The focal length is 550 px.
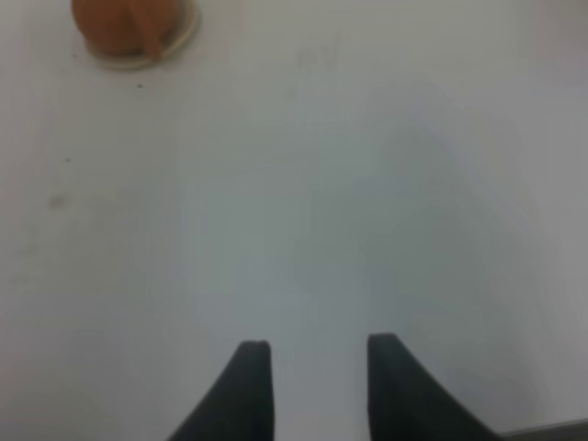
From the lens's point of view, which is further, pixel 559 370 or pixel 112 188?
pixel 112 188

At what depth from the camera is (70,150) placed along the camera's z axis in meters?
0.423

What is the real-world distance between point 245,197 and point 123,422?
0.516 feet

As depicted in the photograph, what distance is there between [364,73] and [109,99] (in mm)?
205

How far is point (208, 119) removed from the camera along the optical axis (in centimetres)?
42.2

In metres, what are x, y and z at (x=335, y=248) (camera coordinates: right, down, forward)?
(0.027, 0.015, 0.343)

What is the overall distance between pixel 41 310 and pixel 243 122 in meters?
0.189

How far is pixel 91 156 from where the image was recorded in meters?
0.417

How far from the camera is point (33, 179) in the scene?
412mm

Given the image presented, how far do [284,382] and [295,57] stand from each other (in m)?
0.262

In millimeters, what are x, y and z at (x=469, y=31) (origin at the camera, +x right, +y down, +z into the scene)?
(138, -149, 433)

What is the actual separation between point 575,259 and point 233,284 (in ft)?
0.653

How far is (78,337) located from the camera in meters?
0.335

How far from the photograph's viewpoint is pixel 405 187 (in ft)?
1.190

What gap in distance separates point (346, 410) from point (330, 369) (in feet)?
0.074

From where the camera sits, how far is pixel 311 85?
0.427 m

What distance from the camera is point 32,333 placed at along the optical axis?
0.341 metres

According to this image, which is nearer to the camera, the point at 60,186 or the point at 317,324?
the point at 317,324

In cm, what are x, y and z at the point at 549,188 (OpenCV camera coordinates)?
(16.0, -2.2, 34.6)

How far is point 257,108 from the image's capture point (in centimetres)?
42.1

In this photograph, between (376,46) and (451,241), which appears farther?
(376,46)
